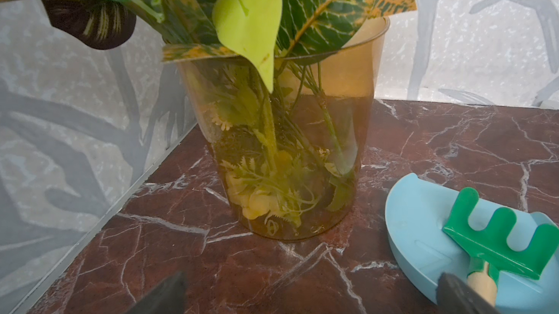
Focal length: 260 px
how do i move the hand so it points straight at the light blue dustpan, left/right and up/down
17.2cm right, 9.7cm down

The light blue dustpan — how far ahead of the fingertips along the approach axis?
5.5cm

